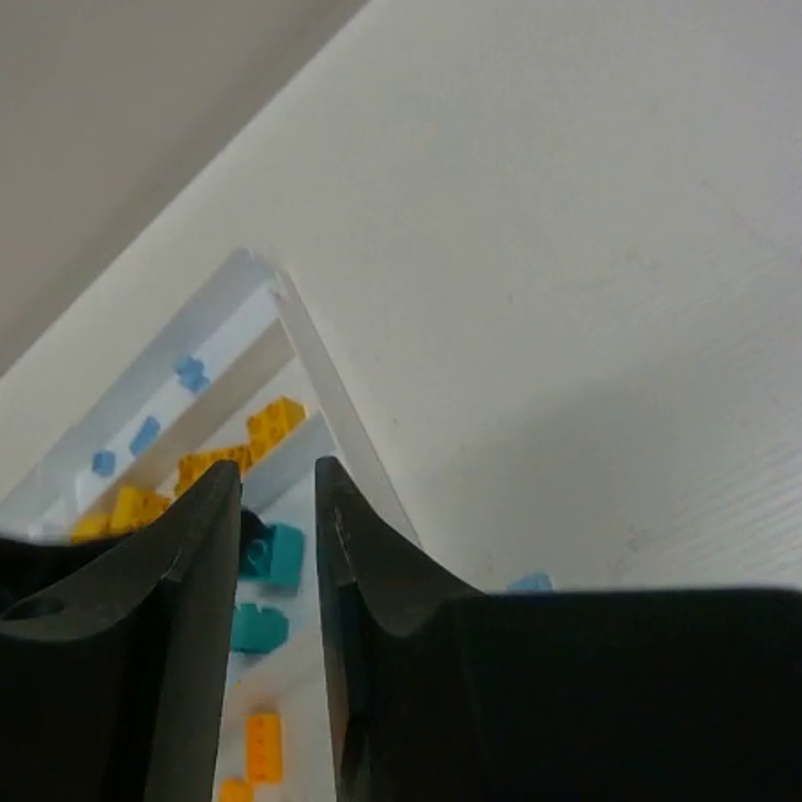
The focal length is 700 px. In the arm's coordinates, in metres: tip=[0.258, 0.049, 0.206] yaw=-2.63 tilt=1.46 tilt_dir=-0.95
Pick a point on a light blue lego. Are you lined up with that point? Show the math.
Light blue lego: pixel (259, 629)
Spot straight below the gripper: (625, 614)
Error right in the image ≈ -0.176 m
Error up in the image ≈ 0.016 m (measured in the arm's xy plane; from this camera angle, the point appears below the landing spot)
Image right, in the arm's axes = (cos(yaw), sin(yaw)) = (cos(-2.63), sin(-2.63)) = (-0.872, -0.490)
Image up, in the arm's axes = (-sin(yaw), cos(yaw)) = (0.490, -0.872)
Move = error right × image right + error up × image up = -0.176 × (-0.872, -0.490) + 0.016 × (0.490, -0.872) = (0.161, 0.072) m
Goal = tip + move = (0.258, 0.049) + (0.161, 0.072) = (0.419, 0.121) m
Length of the move = √(0.161² + 0.072²) = 0.176 m
Lined up (within 0.02 m)? 0.176 ≥ 0.02, so no
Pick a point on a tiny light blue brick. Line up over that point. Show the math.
Tiny light blue brick: pixel (103, 461)
Spot straight below the gripper: (625, 614)
Error right in the image ≈ -0.359 m
Error up in the image ≈ 0.168 m
Image right, in the arm's axes = (cos(yaw), sin(yaw)) = (cos(-2.63), sin(-2.63)) = (-0.872, -0.490)
Image up, in the arm's axes = (-sin(yaw), cos(yaw)) = (0.490, -0.872)
Move = error right × image right + error up × image up = -0.359 × (-0.872, -0.490) + 0.168 × (0.490, -0.872) = (0.395, 0.029) m
Goal = tip + move = (0.258, 0.049) + (0.395, 0.029) = (0.653, 0.078) m
Length of the move = √(0.395² + 0.029²) = 0.396 m
Lined up before moving (within 0.02 m)? 0.396 ≥ 0.02, so no
